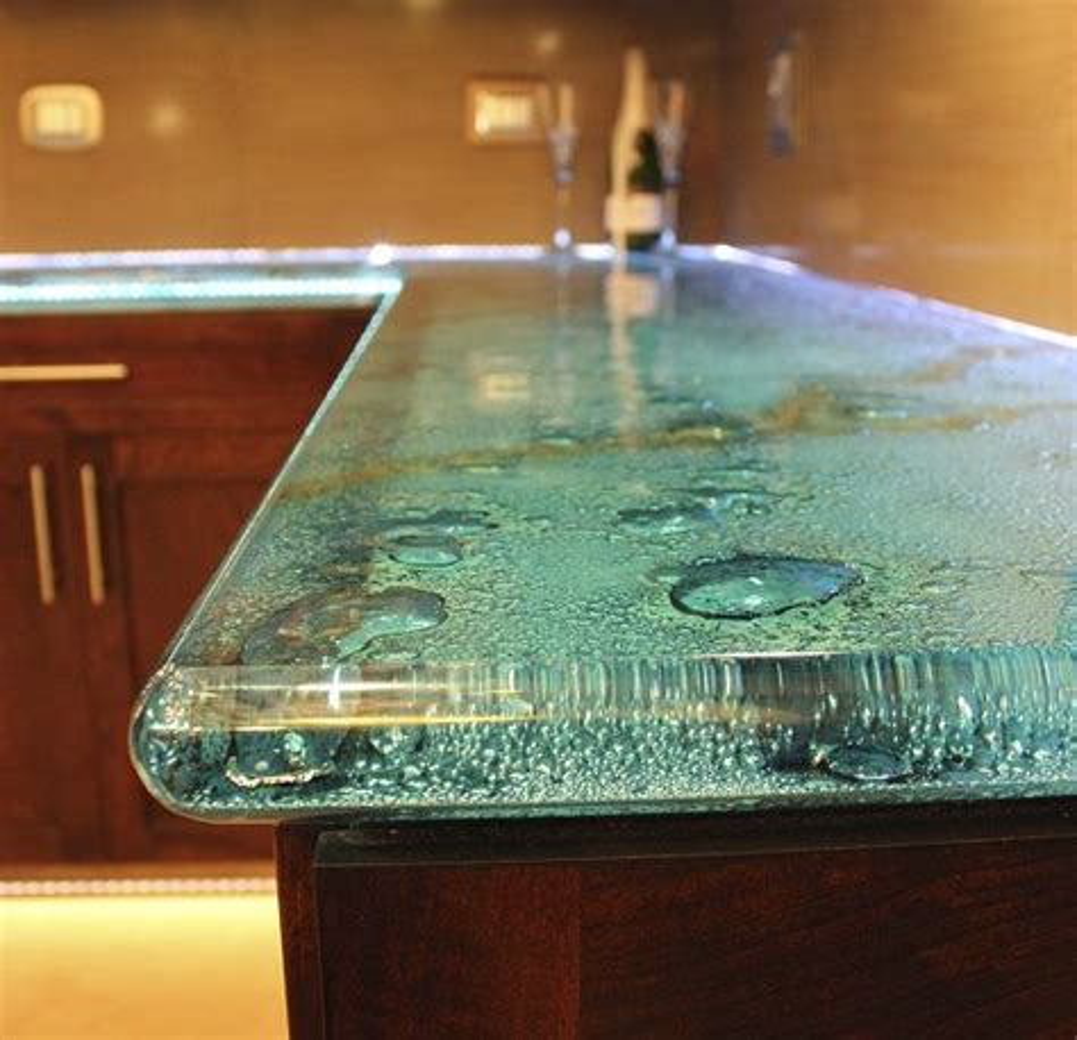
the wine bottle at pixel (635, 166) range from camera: 281.7 centimetres.
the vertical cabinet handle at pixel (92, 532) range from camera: 240.2 centimetres.
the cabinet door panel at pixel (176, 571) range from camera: 242.1 centimetres.
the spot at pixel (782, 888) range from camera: 116.5 centimetres.
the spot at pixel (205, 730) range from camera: 113.3 centimetres.
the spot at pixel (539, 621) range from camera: 117.6 centimetres.
